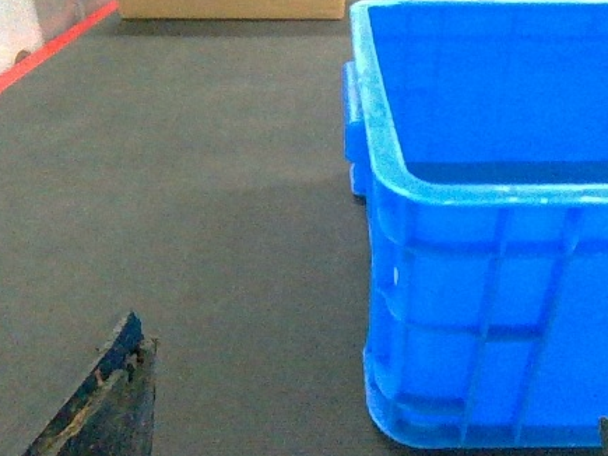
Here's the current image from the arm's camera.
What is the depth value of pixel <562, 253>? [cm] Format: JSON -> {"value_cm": 22.8}
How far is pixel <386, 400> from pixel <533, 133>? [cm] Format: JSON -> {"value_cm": 33.6}
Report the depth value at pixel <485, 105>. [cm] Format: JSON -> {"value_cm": 51.6}
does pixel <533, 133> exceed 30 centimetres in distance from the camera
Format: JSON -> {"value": true}
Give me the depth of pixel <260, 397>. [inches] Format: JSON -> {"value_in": 13.8}
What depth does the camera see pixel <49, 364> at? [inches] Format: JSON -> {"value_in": 15.0}
